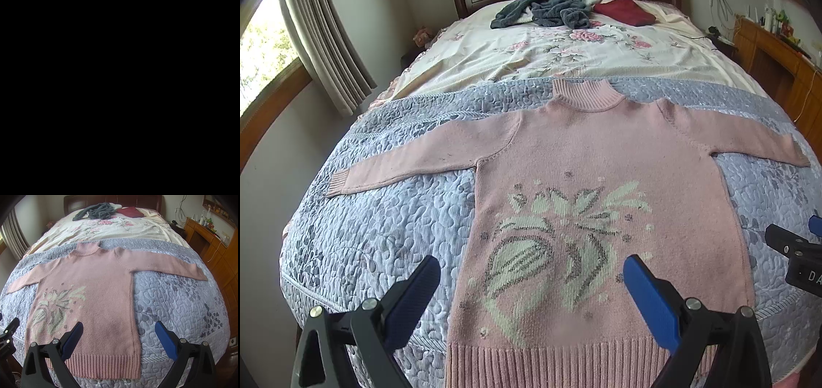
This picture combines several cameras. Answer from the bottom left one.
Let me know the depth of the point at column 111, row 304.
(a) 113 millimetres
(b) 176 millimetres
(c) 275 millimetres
c
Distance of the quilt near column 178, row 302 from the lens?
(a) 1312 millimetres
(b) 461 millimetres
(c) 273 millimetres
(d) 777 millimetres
c
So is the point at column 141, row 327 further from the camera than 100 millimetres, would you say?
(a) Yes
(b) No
a
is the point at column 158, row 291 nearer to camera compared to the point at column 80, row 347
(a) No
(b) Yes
a
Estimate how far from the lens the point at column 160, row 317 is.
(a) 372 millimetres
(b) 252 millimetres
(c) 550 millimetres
b
